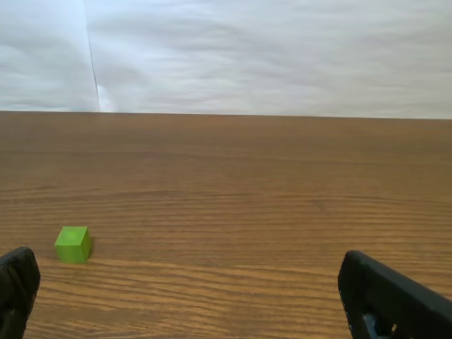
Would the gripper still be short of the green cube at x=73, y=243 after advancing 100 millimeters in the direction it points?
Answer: yes
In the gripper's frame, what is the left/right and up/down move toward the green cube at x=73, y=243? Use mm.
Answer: 116 millimeters left, 134 millimeters down
